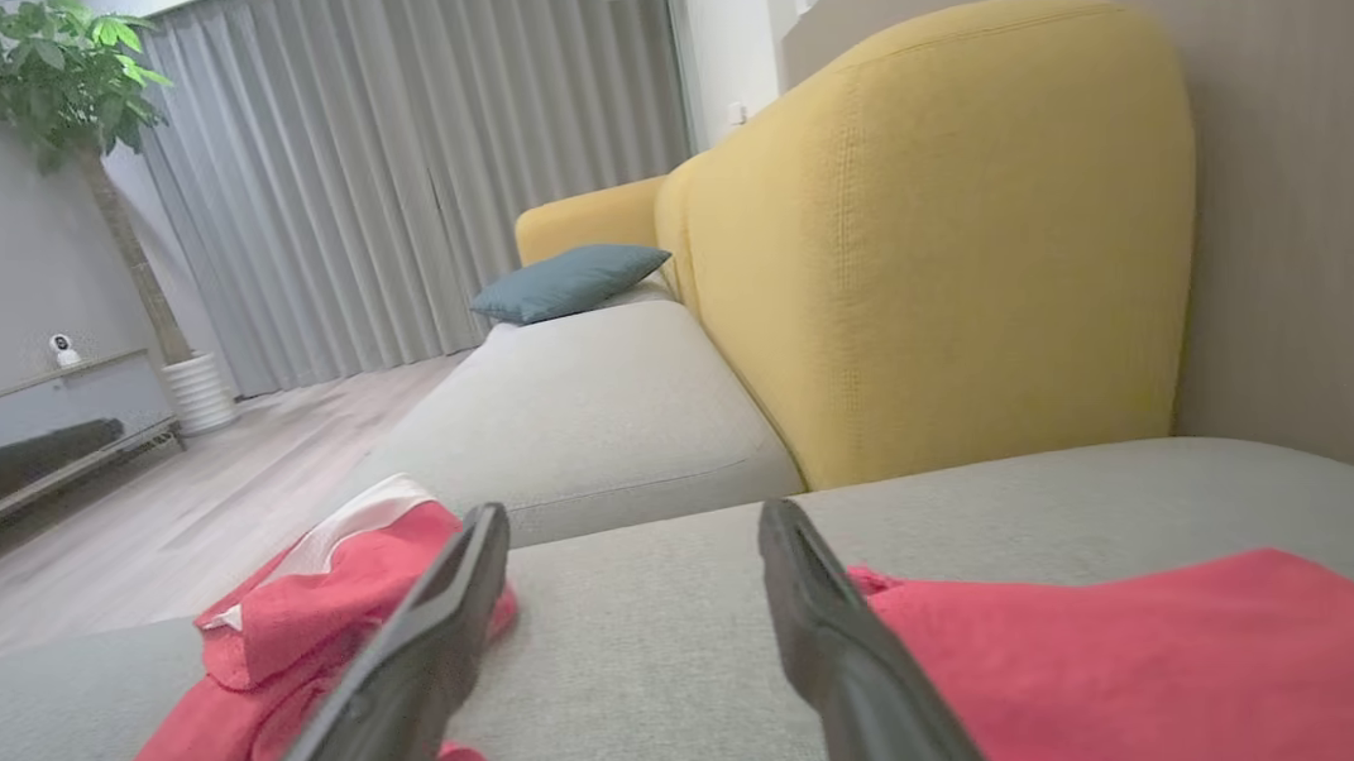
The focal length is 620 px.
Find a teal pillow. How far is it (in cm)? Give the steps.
Position in the image: (559, 286)
Endpoints: (485, 314), (659, 250)
Apparent size = √((659 - 485)² + (314 - 250)²) = 185 px
Actual size ≈ 53.3 cm
Distance from the camera = focal length × actual size / apparent size = 620 × 53.3 / 185 = 178.6 cm
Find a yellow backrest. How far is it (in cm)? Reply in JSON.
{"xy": [936, 233], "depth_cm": 46.7}
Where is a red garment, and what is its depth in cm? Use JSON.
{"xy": [1195, 703], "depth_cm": 17.6}
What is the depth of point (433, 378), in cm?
317.5
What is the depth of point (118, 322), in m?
3.000
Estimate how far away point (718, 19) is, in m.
2.105
